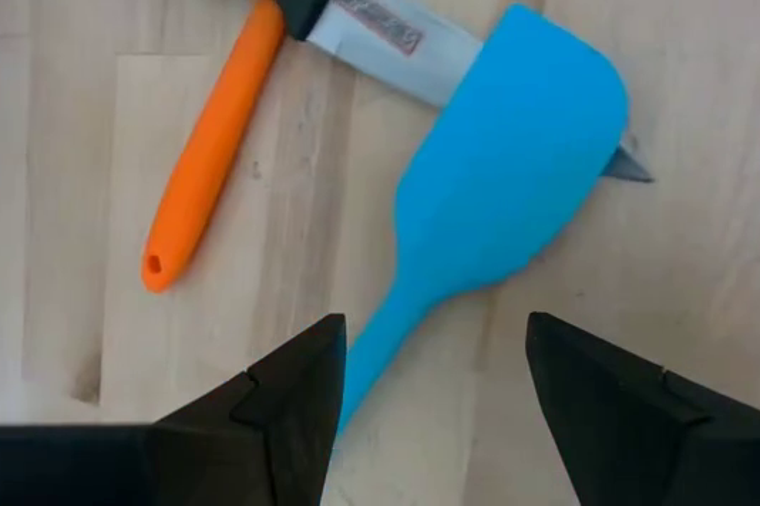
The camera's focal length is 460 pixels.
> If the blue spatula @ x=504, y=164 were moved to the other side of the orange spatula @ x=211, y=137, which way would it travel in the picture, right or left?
left
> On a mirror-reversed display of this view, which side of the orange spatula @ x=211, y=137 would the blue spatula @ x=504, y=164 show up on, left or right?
left
